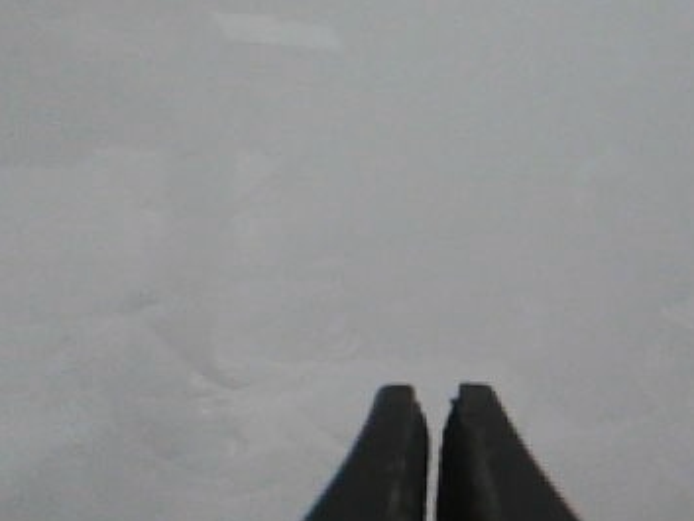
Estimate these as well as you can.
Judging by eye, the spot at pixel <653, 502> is 12.4 inches from the camera.
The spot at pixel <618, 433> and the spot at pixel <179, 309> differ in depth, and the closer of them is the spot at pixel <179, 309>.
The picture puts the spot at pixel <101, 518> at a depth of 8.6 inches.
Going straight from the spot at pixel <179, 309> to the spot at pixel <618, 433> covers 5.9 inches.
